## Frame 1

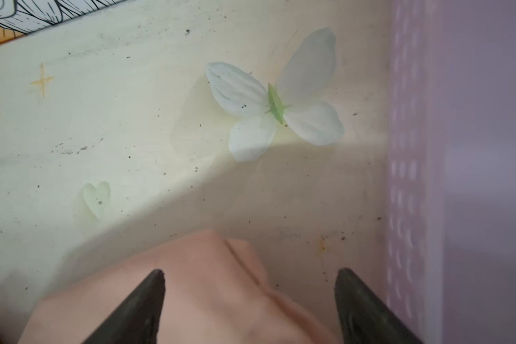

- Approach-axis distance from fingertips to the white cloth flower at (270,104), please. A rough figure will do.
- about 5 inches
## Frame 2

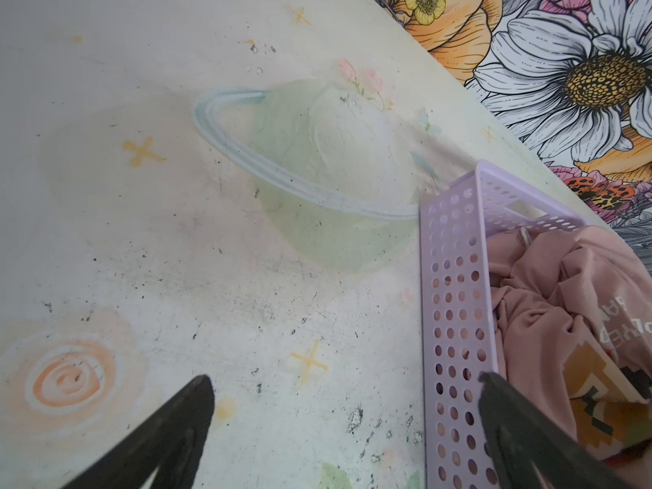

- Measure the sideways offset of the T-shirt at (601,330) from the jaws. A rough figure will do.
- 9 inches right
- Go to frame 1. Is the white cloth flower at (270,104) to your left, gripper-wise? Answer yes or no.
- no
